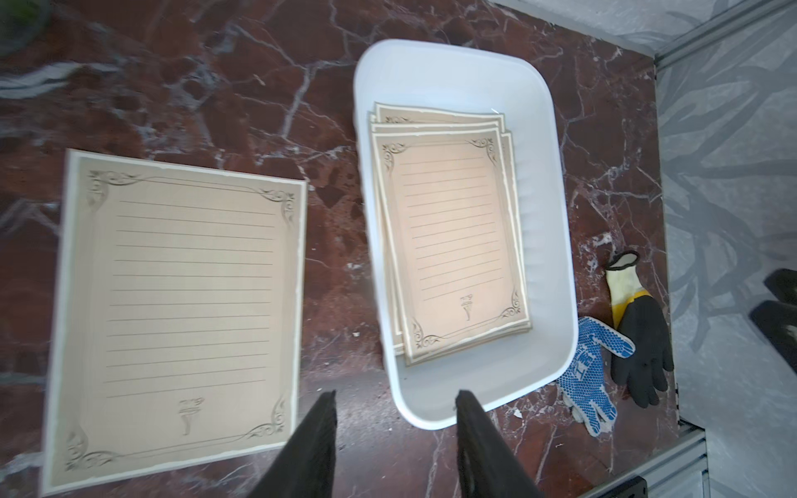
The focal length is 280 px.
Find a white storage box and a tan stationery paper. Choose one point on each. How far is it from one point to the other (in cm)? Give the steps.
White storage box: pixel (408, 73), depth ≈ 30.1 cm
Tan stationery paper: pixel (172, 384), depth ≈ 24.9 cm
Gap across the image ≈ 36.0 cm
Depth gap = 30.1 − 24.9 = 5.2 cm
Distance = √(gap across the image² + depth gap²) = √(36.0² + 5.2²) = 36.4 cm
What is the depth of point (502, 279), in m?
0.383
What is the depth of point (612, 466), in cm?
46.6
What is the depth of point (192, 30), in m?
0.265
